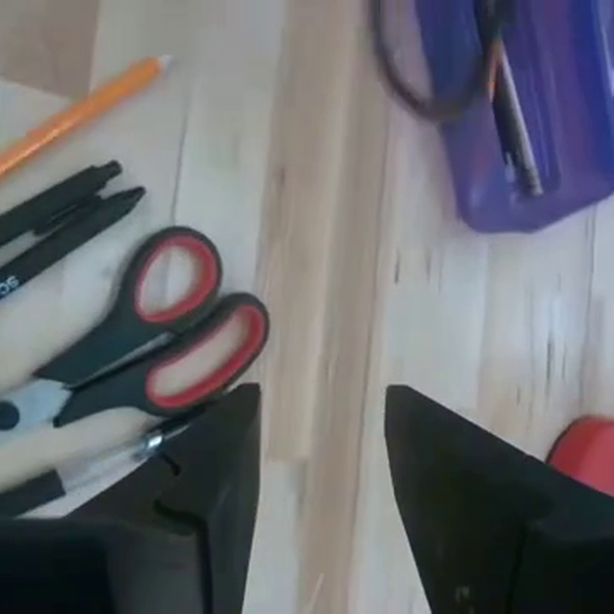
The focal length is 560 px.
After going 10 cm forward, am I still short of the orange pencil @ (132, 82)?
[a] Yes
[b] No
[a]
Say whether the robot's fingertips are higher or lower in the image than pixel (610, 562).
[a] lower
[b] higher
[b]
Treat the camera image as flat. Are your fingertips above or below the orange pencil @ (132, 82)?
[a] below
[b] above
[a]
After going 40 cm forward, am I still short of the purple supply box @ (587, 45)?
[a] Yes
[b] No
[b]
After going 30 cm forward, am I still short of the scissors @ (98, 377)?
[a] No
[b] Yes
[a]
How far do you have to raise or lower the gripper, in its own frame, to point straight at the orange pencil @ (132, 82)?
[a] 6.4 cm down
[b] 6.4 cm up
[b]
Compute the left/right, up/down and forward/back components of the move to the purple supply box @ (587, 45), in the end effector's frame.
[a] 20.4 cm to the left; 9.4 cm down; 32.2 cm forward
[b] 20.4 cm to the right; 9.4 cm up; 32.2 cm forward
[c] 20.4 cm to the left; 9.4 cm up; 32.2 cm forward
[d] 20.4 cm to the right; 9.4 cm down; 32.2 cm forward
[b]
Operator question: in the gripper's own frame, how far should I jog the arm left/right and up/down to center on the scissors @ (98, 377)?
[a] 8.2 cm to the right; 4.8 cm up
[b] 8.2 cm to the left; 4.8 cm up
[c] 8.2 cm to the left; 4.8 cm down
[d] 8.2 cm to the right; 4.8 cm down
[c]
